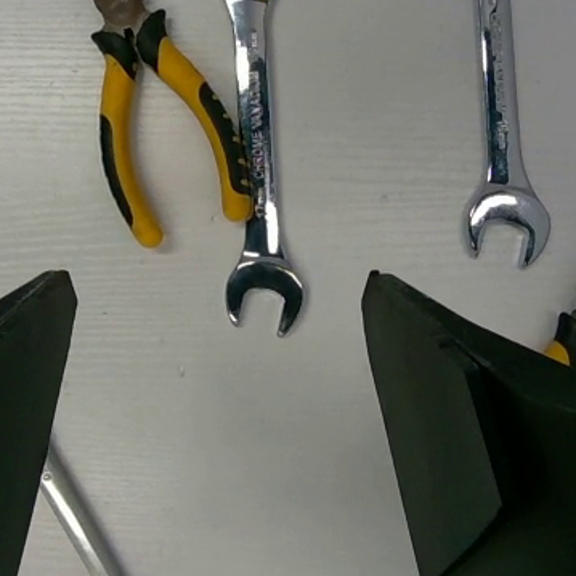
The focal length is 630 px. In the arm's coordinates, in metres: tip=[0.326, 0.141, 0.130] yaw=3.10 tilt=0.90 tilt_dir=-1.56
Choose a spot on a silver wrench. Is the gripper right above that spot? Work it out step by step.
Silver wrench: at (252, 137)
Going straight down, the gripper lands at: (237, 260)
Error right in the image ≈ 0.006 m
Error up in the image ≈ 0.053 m
Image right, in the arm's axes = (cos(yaw), sin(yaw)) = (cos(3.10), sin(3.10)) = (-0.999, 0.042)
Image up, in the arm's axes = (-sin(yaw), cos(yaw)) = (-0.042, -0.999)
Move = error right × image right + error up × image up = 0.006 × (-0.999, 0.042) + 0.053 × (-0.042, -0.999) = (-0.008, -0.053) m
New position = tip + move = (0.326, 0.141) + (-0.008, -0.053) = (0.318, 0.088) m
Length of the move = √((-0.008)² + (-0.053)²) = 0.054 m
Lined up (within 0.02 m)? 0.054 ≥ 0.02, so no
